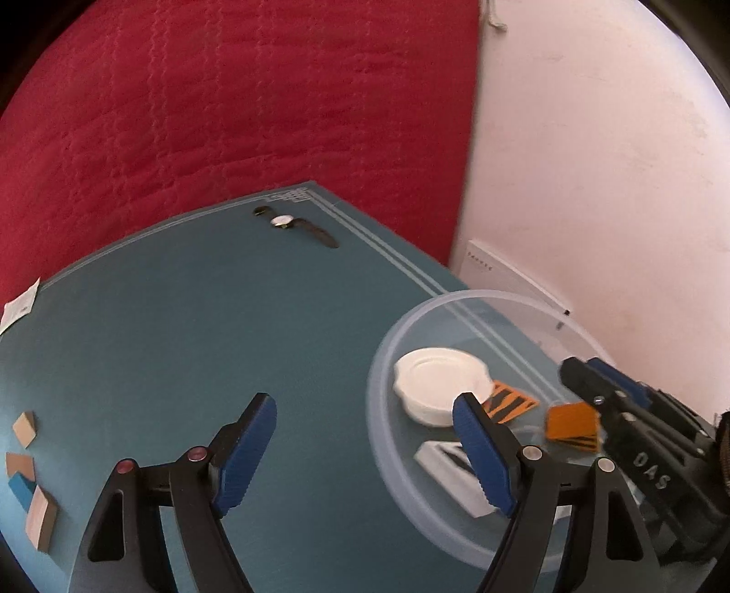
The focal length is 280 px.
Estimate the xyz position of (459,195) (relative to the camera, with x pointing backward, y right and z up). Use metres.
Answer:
(-0.796, 0.295, 0.398)

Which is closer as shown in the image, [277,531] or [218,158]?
[277,531]

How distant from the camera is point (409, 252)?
34.3cm

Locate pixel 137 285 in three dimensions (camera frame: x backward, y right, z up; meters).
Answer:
(-0.271, -0.295, 0.045)

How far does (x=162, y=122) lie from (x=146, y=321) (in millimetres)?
375

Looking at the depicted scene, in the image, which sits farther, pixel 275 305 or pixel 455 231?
pixel 455 231

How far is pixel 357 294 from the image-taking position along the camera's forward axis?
27.9cm

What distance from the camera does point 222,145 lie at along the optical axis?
0.396 meters

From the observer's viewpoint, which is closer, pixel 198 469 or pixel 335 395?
pixel 198 469

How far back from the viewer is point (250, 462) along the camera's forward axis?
79 mm

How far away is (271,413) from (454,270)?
98.2 cm

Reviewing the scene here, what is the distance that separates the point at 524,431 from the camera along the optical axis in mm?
175

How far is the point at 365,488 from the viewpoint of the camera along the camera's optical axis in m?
0.148

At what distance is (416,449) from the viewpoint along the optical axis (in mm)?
154

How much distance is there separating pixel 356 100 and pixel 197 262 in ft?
1.516

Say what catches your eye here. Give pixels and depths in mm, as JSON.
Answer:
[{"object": "teal mat", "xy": [192, 329], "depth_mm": 230}, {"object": "white lid", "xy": [437, 382], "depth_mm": 173}, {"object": "wristwatch", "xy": [297, 224], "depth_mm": 367}]

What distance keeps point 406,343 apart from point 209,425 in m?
0.153

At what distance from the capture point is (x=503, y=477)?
6.3 centimetres
